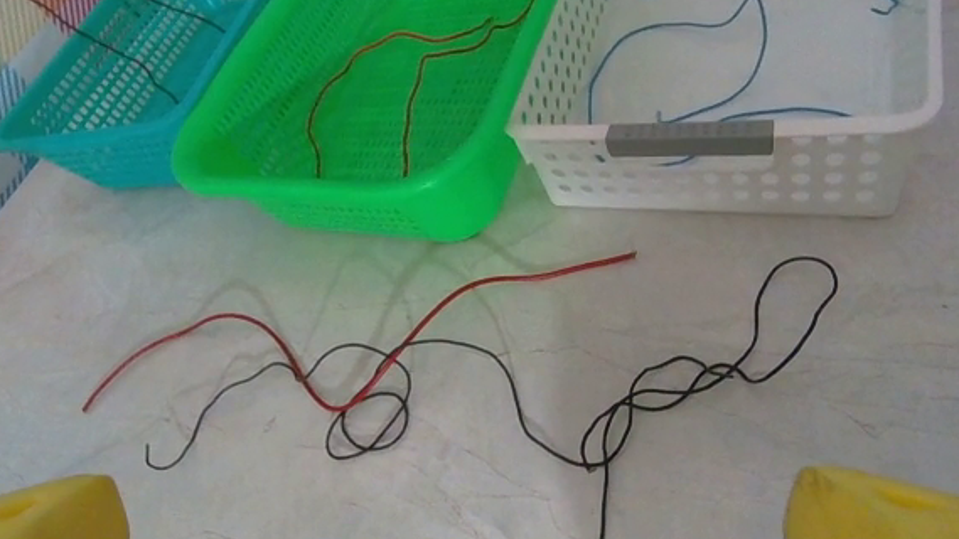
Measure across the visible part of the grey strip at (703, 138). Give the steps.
Physical size ≈ 7.9 cm
Edges: (605, 141), (772, 137)
Apparent size = √((772 - 605)² + (141 - 137)²) = 167 px
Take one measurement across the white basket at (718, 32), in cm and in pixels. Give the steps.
Physical size ≈ 20.3 cm
Edges: (546, 32), (939, 32)
Apparent size = 939 - 546 = 393 px
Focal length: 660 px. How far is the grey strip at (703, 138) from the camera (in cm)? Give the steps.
Distance from the camera = focal length × physical size / apparent size = 660 × 7.9 / 167 = 31.2 cm
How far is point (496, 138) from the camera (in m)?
0.371
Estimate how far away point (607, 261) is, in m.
0.401
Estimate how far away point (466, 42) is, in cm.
58.0
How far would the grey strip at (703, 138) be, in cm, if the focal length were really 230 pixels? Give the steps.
Distance from the camera = focal length × physical size / apparent size = 230 × 7.9 / 167 = 10.9 cm
